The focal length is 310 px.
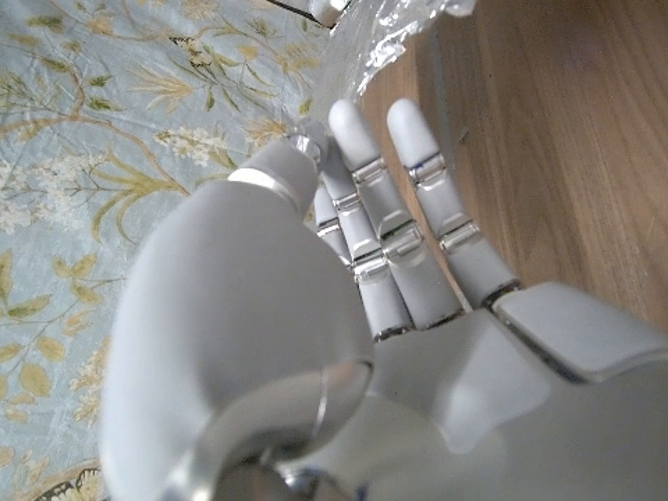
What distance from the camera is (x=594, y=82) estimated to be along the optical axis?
244mm

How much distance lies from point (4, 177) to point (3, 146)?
0.145 ft

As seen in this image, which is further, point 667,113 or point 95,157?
point 95,157

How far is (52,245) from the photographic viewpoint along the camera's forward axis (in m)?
0.394

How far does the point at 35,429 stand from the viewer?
0.322 meters

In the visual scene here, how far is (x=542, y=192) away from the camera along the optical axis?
0.272 metres

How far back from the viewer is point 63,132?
462 millimetres

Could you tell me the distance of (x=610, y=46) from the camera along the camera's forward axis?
0.237 metres

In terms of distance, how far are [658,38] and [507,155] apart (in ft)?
0.416

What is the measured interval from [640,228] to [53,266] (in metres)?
0.565

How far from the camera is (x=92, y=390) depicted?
35.0cm

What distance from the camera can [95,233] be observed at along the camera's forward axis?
41.7 cm

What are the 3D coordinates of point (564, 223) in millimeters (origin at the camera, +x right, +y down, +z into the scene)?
(194, -21, 248)

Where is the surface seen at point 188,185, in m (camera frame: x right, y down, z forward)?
(-0.222, -0.091, 0.501)

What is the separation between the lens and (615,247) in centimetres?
21.1

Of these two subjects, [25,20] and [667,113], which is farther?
[25,20]

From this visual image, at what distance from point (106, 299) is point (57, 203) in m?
0.134

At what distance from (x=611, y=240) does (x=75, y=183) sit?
58.9cm

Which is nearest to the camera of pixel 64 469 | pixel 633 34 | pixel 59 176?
pixel 633 34

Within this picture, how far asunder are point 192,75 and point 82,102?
18.6 centimetres

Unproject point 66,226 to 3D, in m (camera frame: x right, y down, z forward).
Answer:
(-0.326, -0.027, 0.409)

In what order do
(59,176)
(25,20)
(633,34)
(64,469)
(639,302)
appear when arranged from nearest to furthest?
(639,302) < (633,34) < (64,469) < (59,176) < (25,20)

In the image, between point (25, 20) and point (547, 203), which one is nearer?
point (547, 203)
